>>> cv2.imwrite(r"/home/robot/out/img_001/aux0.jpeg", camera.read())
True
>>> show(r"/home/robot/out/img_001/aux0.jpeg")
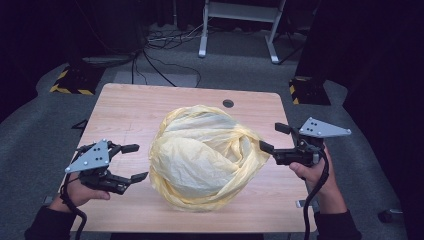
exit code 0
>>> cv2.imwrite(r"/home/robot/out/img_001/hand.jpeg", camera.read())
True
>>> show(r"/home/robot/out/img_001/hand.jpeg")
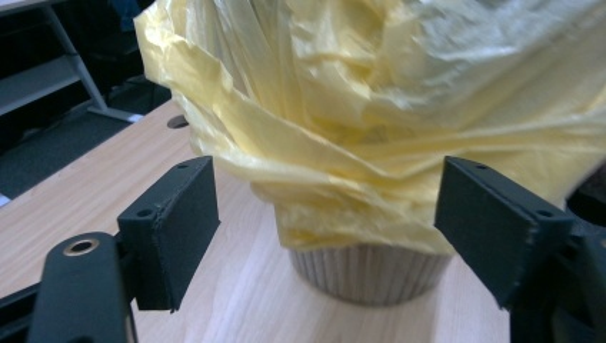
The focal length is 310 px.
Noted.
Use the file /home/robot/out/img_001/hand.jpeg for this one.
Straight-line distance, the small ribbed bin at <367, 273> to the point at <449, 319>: 9 centimetres.
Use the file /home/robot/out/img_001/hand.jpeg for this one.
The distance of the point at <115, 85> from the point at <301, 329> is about 244 centimetres.
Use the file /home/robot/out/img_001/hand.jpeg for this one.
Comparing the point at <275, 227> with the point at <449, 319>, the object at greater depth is the point at <275, 227>.
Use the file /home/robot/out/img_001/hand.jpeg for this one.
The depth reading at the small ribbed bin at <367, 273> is 25 centimetres.
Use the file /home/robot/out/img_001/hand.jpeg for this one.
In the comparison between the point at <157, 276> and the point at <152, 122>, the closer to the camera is the point at <157, 276>.
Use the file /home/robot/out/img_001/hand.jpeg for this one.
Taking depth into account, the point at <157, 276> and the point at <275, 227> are 28 centimetres apart.
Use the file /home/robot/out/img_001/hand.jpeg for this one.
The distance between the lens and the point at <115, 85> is 218 centimetres.
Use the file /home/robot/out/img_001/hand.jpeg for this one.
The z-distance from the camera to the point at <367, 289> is 26 centimetres.
